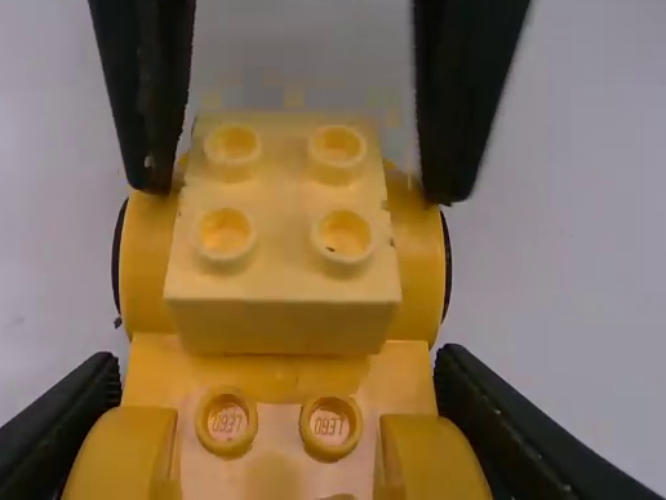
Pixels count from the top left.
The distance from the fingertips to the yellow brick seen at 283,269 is 3.3 cm.
